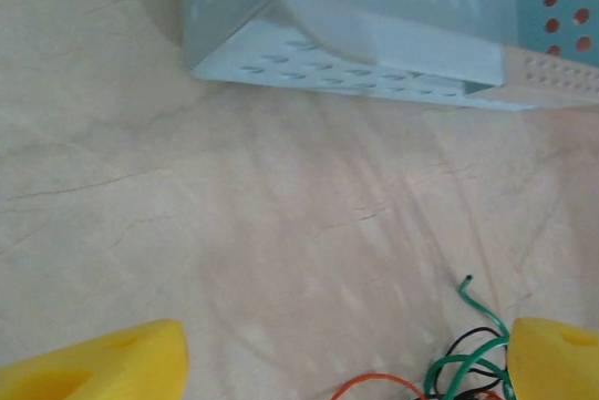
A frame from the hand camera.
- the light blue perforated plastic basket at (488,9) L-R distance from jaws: Right: 0.080 metres.
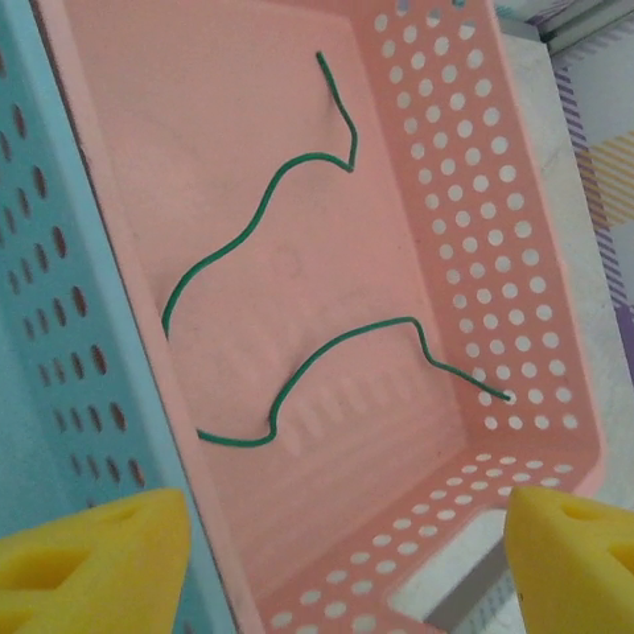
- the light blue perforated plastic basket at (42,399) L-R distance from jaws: Left: 0.098 metres.
